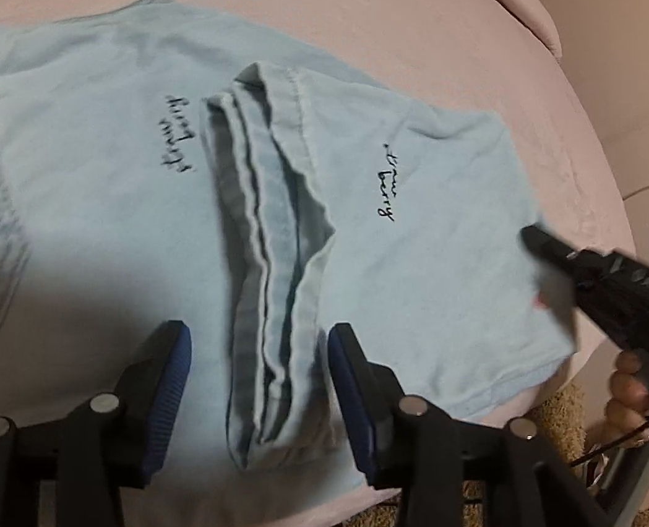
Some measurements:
Find the difference in distance from the camera, point 516,57 versus point 223,398.
36.6 cm

What's the distance from my viewpoint to point 572,271?
19.9 cm

Along the viewing direction, how far away is point 205,237?
11.5 cm

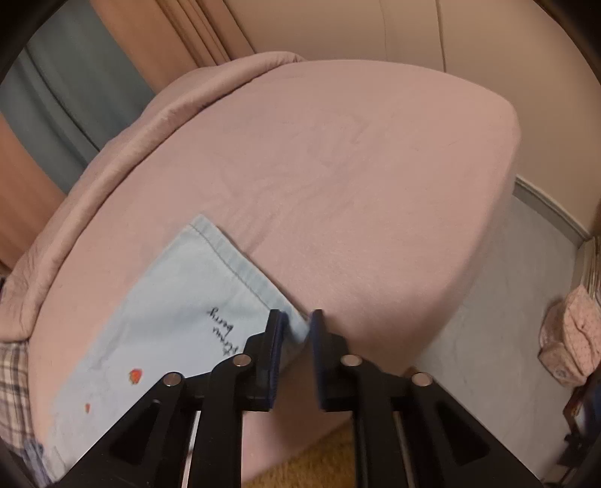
Find the difference in distance from the camera, point 346,151 versus point 311,392.
9.0 cm

What's the distance from my viewpoint to point 404,260?
12.7 cm

Along the viewing direction, how far away is point 223,315?
14.9 cm

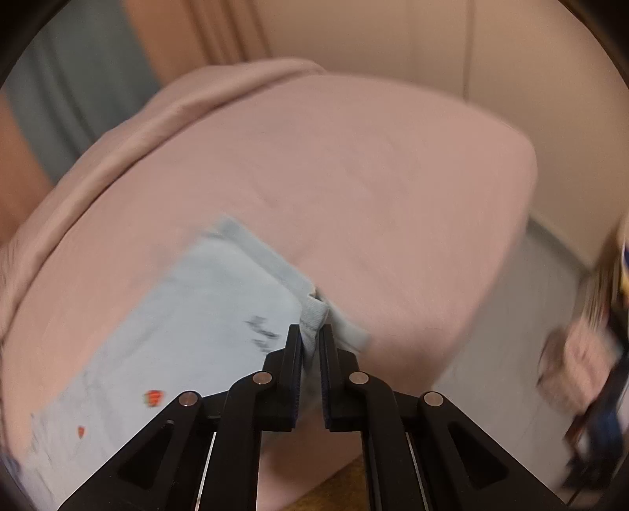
Find the difference in distance from the camera, point 467,137 versus point 280,412.
14.5 cm

What's the distance from my viewpoint to point 393,136?
22.8 cm

Along the viewing direction, how far away is point 365,345?
11.9 cm

